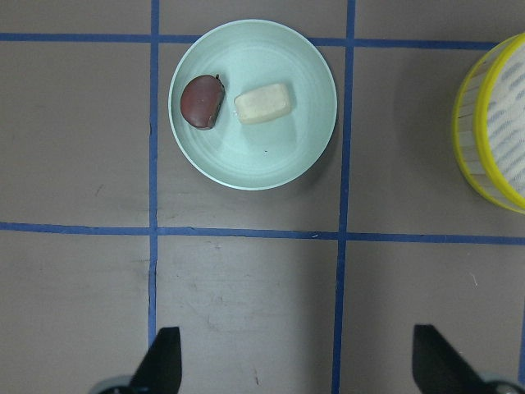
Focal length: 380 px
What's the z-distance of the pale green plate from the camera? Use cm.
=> Around 46.7 cm
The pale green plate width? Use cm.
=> Around 20.1 cm
